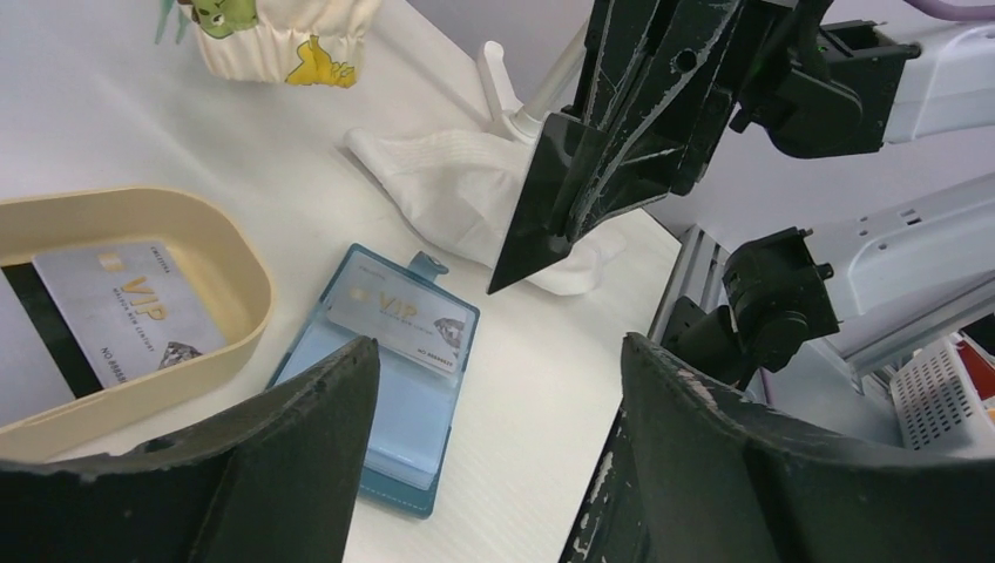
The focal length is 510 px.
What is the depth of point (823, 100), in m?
0.27
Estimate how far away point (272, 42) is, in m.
0.23
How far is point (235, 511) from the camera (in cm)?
6.9
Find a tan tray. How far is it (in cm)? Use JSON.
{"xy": [129, 214], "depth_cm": 25.4}
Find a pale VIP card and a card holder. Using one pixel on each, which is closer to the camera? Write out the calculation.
Pale VIP card: pixel (143, 327), depth ≈ 23.9 cm
Card holder: pixel (385, 304), depth ≈ 32.5 cm
Depths: 23.9 < 32.5
Closer to the camera: pale VIP card
